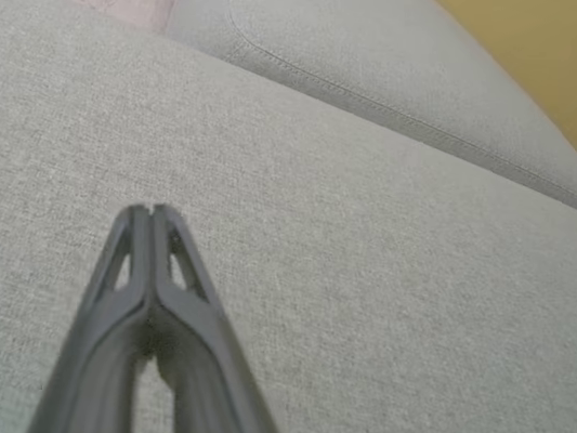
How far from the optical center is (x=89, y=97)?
0.24 m

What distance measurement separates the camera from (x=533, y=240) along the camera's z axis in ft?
1.23

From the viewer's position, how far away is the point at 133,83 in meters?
0.27

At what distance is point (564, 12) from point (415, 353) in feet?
3.31

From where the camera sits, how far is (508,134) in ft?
2.29

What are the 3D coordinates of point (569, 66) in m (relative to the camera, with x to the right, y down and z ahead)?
(0.451, -0.249, 0.985)

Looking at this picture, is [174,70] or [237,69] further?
[237,69]

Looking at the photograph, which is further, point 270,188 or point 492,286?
point 492,286

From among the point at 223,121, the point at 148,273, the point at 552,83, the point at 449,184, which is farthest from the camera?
the point at 552,83

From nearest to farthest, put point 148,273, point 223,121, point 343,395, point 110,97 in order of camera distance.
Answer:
point 148,273 < point 343,395 < point 110,97 < point 223,121

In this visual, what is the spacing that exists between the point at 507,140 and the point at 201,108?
1.620ft

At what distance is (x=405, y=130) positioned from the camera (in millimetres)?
635

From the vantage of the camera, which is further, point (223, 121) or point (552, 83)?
point (552, 83)

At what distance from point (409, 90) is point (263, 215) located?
44.8cm

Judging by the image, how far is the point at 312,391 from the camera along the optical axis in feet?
0.61

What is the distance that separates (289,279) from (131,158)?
0.273 ft

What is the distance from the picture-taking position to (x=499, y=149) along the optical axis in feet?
2.21

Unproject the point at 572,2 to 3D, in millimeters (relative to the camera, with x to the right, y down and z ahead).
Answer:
(484, -375, 1035)

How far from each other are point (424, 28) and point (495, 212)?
0.54 meters

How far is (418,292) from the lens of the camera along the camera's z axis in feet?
0.85

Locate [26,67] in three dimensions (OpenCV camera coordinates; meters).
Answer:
(-0.125, -0.073, 0.233)

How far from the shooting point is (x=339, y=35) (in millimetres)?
639

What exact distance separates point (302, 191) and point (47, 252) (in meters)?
0.14
